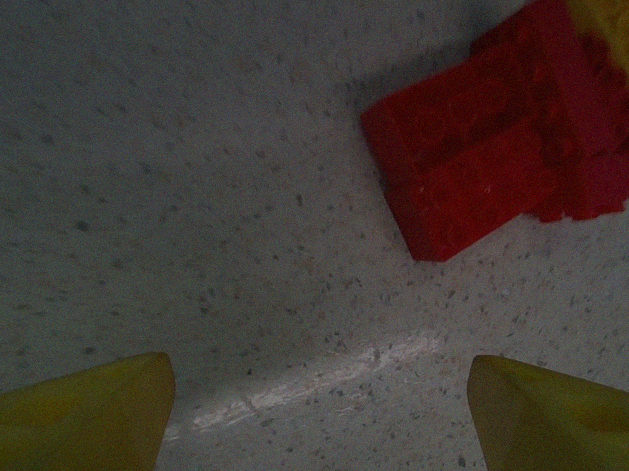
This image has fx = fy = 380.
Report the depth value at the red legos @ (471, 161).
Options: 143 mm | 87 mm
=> 143 mm
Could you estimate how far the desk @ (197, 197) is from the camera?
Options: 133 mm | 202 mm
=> 133 mm
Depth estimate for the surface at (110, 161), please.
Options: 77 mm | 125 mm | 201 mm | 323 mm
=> 125 mm
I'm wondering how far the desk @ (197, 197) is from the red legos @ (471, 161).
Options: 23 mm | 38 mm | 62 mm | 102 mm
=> 102 mm
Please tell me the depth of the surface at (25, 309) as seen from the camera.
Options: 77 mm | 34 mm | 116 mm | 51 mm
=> 116 mm
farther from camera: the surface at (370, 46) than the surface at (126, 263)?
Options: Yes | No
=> Yes
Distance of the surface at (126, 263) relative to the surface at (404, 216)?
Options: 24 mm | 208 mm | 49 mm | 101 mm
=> 101 mm
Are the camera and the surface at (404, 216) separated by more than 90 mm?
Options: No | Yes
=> Yes
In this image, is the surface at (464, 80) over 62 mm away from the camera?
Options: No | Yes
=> Yes
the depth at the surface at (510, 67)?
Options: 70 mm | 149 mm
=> 149 mm
